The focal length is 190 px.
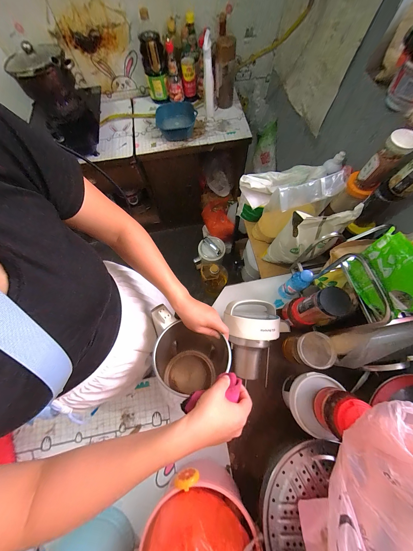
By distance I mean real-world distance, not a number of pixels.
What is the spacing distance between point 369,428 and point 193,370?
15.27 inches

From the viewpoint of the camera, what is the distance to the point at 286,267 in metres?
0.736

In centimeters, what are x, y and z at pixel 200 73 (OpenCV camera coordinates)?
(-2.9, -95.0, 91.8)

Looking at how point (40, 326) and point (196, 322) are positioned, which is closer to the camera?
point (40, 326)

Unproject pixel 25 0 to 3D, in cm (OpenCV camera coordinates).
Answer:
(-75.0, -113.8, 80.7)

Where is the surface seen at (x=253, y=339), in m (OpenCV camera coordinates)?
(0.115, 0.157, 0.477)

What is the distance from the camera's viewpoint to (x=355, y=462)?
28.7 centimetres

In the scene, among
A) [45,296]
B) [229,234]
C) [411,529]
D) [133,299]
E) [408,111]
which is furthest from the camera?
[229,234]

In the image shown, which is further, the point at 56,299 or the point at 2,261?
the point at 56,299

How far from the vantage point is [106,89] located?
103.3cm

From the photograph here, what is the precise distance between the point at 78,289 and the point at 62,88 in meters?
1.216

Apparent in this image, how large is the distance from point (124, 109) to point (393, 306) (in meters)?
1.499

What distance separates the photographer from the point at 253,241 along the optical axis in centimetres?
81.4

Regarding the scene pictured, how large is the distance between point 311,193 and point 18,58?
4.240 ft

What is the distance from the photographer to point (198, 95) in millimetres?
988

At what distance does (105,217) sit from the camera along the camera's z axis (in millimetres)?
330

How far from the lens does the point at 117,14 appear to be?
852 millimetres

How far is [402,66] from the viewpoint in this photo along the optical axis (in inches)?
17.74

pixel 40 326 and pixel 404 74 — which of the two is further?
pixel 404 74

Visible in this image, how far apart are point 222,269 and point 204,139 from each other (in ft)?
2.271

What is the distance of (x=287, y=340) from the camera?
0.581 metres

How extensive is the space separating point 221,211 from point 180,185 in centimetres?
32.5

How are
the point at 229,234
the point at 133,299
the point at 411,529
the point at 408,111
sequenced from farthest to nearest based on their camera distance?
1. the point at 229,234
2. the point at 408,111
3. the point at 133,299
4. the point at 411,529
